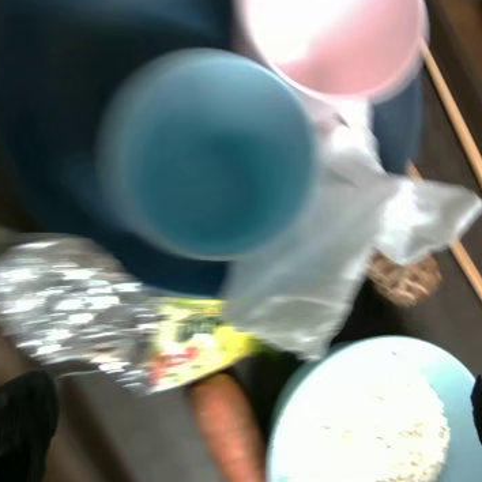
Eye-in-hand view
**Would a robot that believes the pinkish-white cup at (339,40) is further right than the light blue cup at (206,140) in this view be mistaken?**
no

**If the pinkish-white cup at (339,40) is towed to the right on screen, is it being pulled toward the light blue cup at (206,140)?**
no

